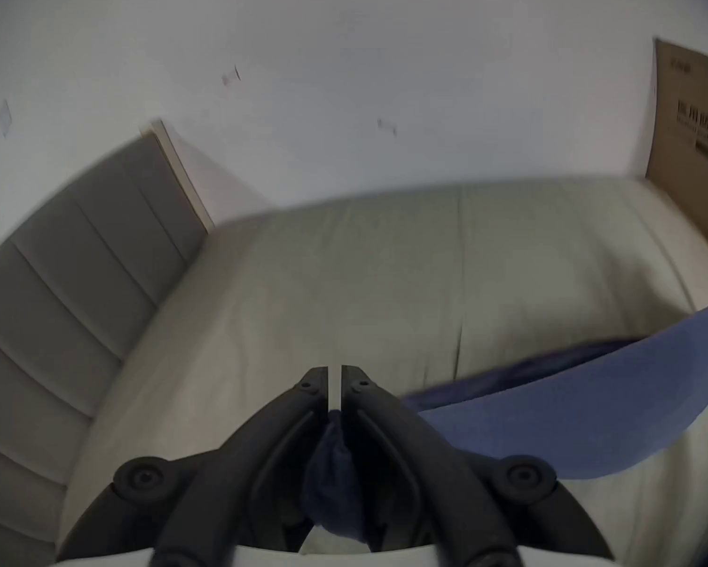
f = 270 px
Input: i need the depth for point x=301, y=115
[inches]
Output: The depth is 21 in.
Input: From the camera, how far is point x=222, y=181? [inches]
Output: 26 in from the camera.
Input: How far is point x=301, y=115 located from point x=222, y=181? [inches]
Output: My estimate is 12 in.
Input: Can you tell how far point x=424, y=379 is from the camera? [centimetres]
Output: The camera is 30 cm from point x=424, y=379.
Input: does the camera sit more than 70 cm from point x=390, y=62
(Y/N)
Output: N
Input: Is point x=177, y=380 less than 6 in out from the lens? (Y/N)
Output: N
